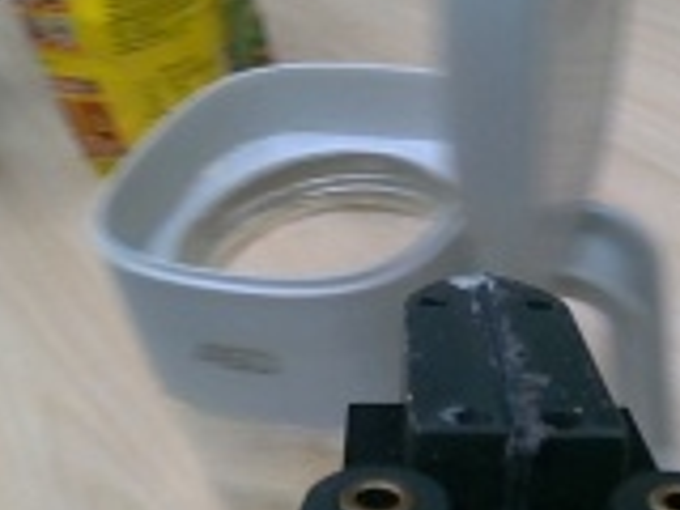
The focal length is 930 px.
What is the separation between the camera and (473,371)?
0.289 ft

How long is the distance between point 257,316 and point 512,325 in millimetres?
68

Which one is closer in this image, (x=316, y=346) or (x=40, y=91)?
(x=316, y=346)

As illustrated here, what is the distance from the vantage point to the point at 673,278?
0.286m

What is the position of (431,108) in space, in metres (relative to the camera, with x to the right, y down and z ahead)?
(0.021, -0.032, 0.206)

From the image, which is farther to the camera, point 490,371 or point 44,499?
point 44,499

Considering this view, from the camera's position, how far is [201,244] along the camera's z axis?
20.8cm

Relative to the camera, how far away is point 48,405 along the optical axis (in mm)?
292

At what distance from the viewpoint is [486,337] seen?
3.82 inches

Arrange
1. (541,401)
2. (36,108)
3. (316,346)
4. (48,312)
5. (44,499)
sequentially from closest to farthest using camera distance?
(541,401), (316,346), (44,499), (48,312), (36,108)

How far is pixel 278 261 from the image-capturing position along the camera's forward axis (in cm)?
32.6

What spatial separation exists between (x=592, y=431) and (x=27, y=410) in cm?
24.8

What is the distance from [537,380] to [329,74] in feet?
0.451

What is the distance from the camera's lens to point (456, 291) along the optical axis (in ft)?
0.390

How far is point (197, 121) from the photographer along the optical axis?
8.30 inches

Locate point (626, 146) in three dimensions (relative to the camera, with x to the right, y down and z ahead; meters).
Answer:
(0.109, -0.041, 0.345)

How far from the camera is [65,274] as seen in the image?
344mm

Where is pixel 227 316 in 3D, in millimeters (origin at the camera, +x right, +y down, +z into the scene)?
(-19, 11, 161)

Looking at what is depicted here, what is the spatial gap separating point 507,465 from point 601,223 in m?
0.104

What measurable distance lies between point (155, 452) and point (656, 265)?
0.518 feet

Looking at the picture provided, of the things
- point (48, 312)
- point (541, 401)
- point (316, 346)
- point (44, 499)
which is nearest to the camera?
point (541, 401)

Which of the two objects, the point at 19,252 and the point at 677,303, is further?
the point at 19,252
